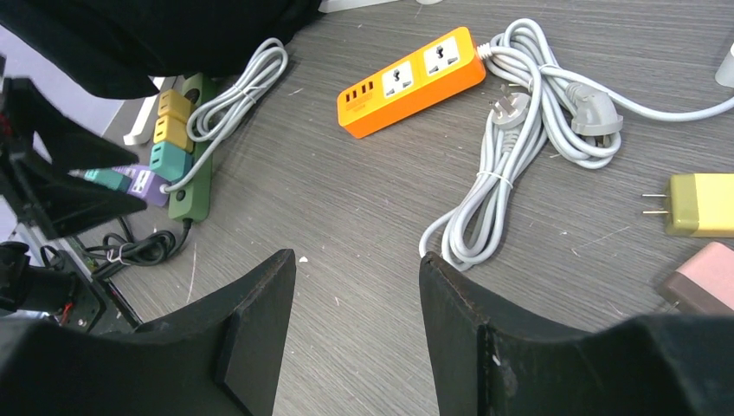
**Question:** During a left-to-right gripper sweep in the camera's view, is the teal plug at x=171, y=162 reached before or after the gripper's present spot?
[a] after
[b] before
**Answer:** b

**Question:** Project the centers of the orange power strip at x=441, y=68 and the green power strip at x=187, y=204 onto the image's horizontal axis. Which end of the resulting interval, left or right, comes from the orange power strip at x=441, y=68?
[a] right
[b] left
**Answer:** a

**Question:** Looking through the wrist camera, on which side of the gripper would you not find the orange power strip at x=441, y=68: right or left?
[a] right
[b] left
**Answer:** b

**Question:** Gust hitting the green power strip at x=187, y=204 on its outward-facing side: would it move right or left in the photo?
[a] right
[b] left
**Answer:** a

